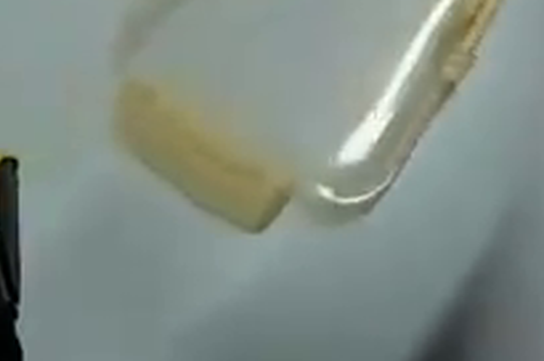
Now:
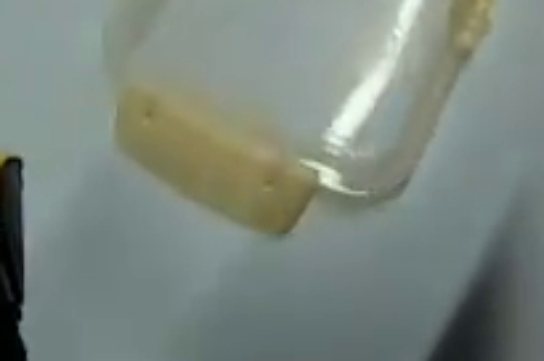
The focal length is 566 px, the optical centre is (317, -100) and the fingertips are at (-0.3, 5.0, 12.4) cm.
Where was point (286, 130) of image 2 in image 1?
[281, 142]
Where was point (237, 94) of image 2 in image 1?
[238, 102]
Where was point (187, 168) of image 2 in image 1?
[181, 167]
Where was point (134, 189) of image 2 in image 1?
[130, 180]
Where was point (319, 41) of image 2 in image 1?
[327, 58]
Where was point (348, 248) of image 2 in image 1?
[331, 257]
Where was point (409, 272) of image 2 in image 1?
[388, 284]
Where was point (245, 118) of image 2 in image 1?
[240, 127]
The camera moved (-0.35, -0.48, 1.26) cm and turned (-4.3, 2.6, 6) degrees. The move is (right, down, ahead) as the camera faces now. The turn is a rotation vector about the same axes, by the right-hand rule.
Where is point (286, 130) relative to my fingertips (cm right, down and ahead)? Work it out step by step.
Match in image 1: (281, 142)
Lens distortion: large, but it has little effect on this depth
Corrected for the turn = (281, 142) rotated by (4.3, -2.6, -6) degrees = (279, 98)
Shift in y = 98 - 130 = -32 px
Pixels from centre = 98 - (-100) = 198 px
Depth = (focal length * move down - pixels from centre * move ahead) / shift = (566 * (-0.48) - 198 * 1.26) / (-32) = (-271.68 - 249.48) / (-32) = -521.16 / (-32) = 16.3 cm
Right of the camera: about -0.9 cm
Down from the camera: about 7.1 cm
From the fingertips = (right, down, depth) - fingertips = (-0.9, 7.1, 16.3) - (-0.3, 5.0, 12.4) = (-0.6, 2.1, 3.9) cm
If I closed now, would that point be between the fingertips? no
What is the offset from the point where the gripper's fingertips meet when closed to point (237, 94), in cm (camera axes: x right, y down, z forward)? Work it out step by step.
Match in image 1: (238, 102)
Lens distortion: large, but it has little effect on this depth
Corrected for the turn = (238, 102) rotated by (4.3, -2.6, -6) degrees = (233, 65)
Shift in y = 65 - 94 = -29 px
Pixels from centre = 65 - (-100) = 165 px
Depth = (focal length * move down - pixels from centre * move ahead) / shift = (566 * (-0.48) - 165 * 1.26) / (-29) = (-271.68 - 207.9) / (-29) = -479.58 / (-29) = 16.5 cm
Right of the camera: about -2.5 cm
Down from the camera: about 6.0 cm
From the fingertips = (right, down, depth) - fingertips = (-2.5, 6.0, 16.5) - (-0.3, 5.0, 12.4) = (-2.2, 1.0, 4.1) cm
If I closed now, would that point be between the fingertips? no
